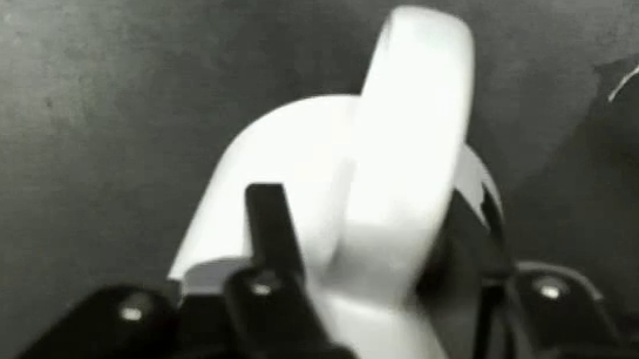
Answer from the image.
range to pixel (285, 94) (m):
0.268
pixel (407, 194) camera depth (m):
0.166
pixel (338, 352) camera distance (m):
0.104
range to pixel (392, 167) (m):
0.167
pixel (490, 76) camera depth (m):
0.265
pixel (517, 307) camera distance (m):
0.128
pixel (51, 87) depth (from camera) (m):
0.269
